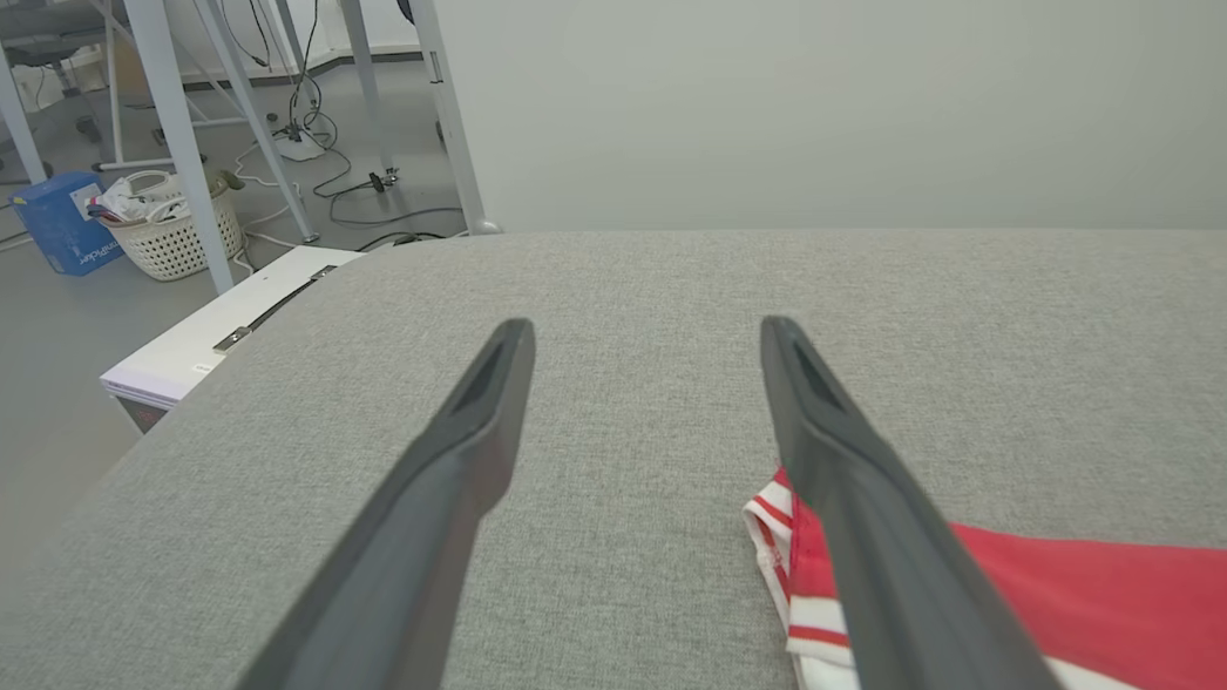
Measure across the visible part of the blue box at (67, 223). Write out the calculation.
Real size ≈ 23.1 cm
Edges: (50, 180), (87, 273)
Size in the image = √((87 − 50)² + (273 − 180)²) = 100 px
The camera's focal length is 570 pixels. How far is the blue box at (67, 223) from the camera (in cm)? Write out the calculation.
Distance = focal length × real size ÷ size in the image = 570 × 23.1 ÷ 100 = 131.7 cm
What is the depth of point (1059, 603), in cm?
18.3
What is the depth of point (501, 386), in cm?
8.6
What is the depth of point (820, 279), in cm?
36.6
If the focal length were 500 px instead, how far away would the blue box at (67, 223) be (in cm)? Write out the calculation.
Distance = focal length × real size ÷ size in the image = 500 × 23.1 ÷ 100 = 115.5 cm
